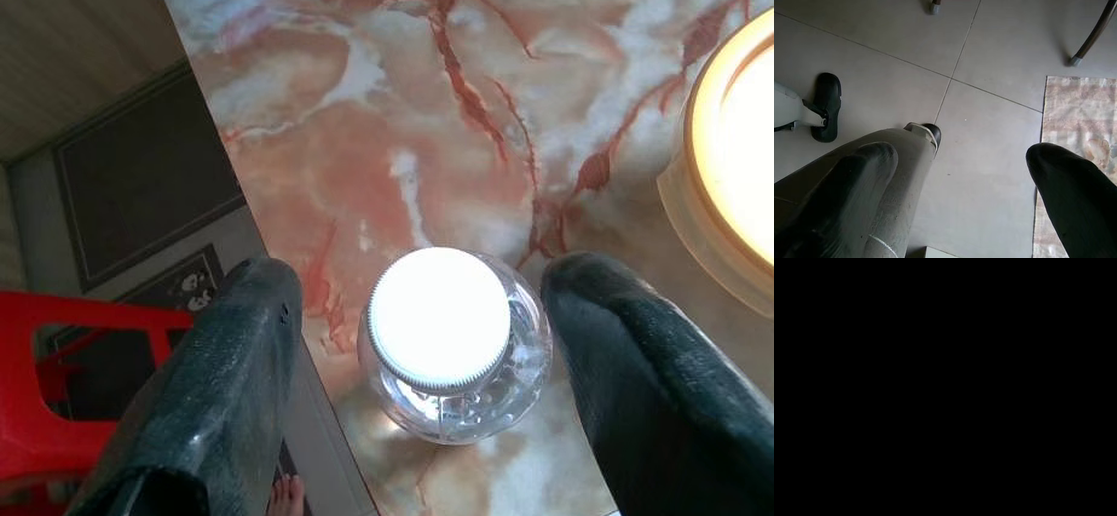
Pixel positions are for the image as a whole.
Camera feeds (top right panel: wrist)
In camera coordinates, the tiled floor at (989, 70) has a depth of 61.3 cm.
From the look of it, the point at (1035, 49) is 60.8 cm from the camera.
From the tiled floor at (989, 70) to the point at (987, 18) it is 14.0 cm.
From the look of it, the point at (1083, 85) is 61.9 cm from the camera.
The photo places the point at (1050, 49) at a depth of 60.8 cm.
The point at (1003, 103) sits 62.2 cm from the camera.
In camera coordinates, the point at (987, 18) has a depth of 60.1 cm.
